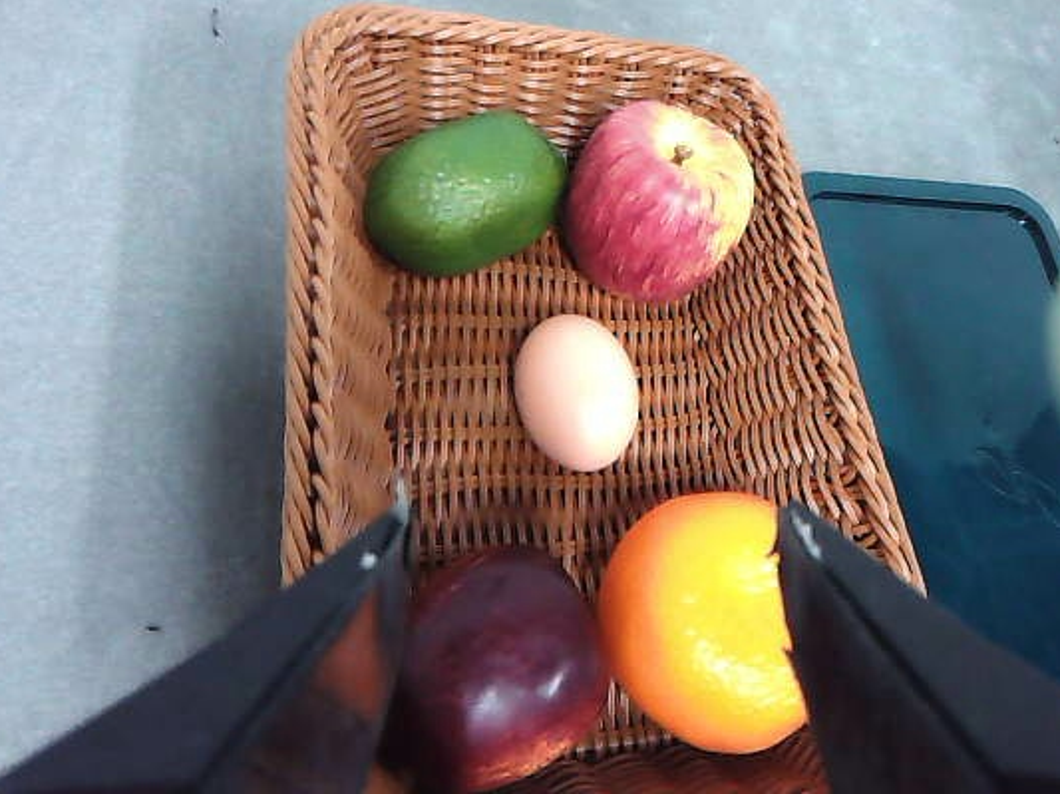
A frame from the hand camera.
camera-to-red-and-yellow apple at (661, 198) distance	0.324 m.
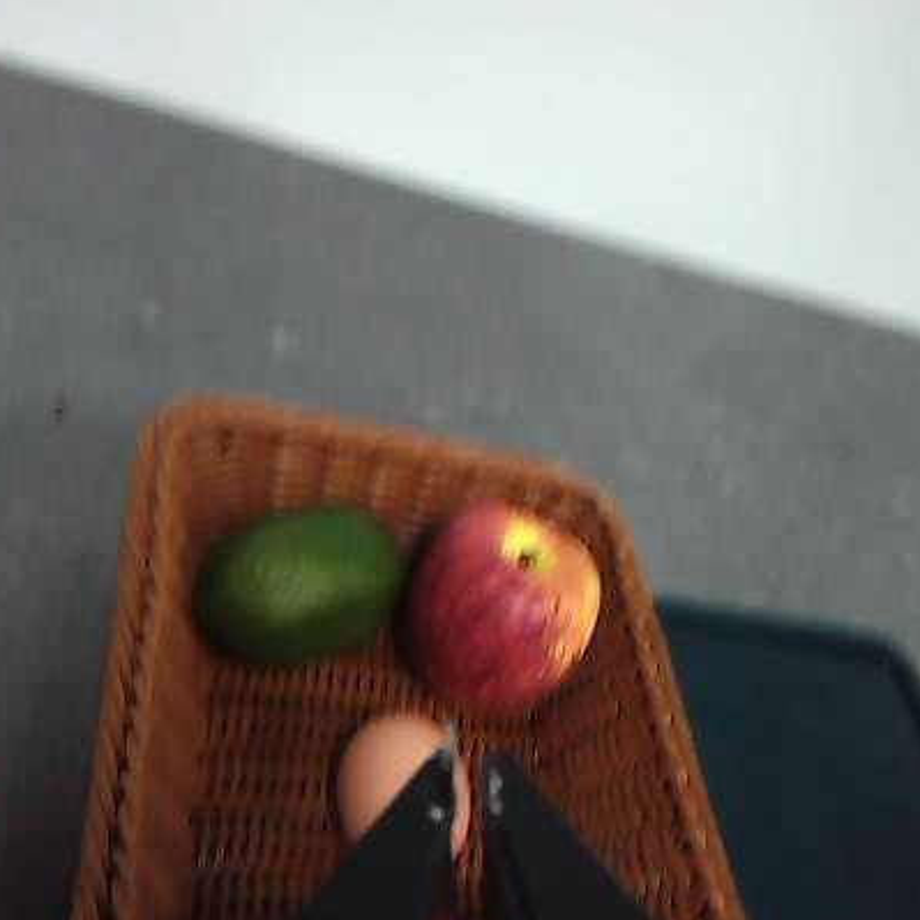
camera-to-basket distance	0.342 m.
